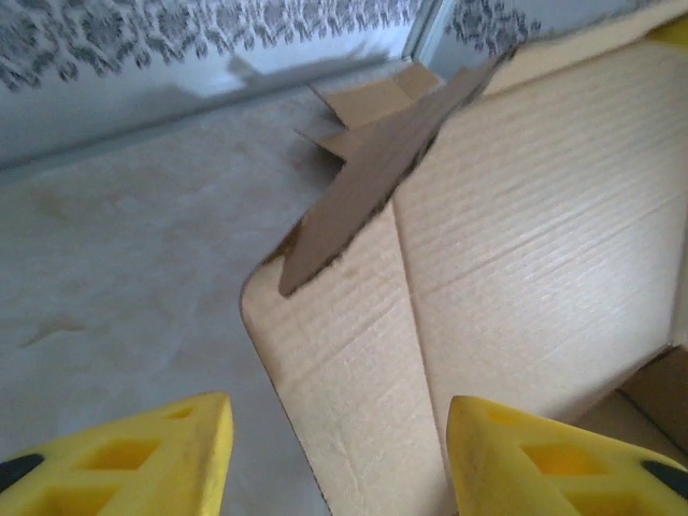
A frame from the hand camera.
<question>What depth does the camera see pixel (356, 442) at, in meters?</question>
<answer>Somewhere near 0.121 m.</answer>
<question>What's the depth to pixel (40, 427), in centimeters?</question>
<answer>Approximately 18.6 cm.</answer>
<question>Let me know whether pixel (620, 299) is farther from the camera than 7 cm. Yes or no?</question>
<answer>Yes.</answer>
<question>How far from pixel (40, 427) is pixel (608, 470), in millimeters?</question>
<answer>Close to 216 mm.</answer>
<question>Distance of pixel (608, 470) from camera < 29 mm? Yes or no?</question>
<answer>No.</answer>
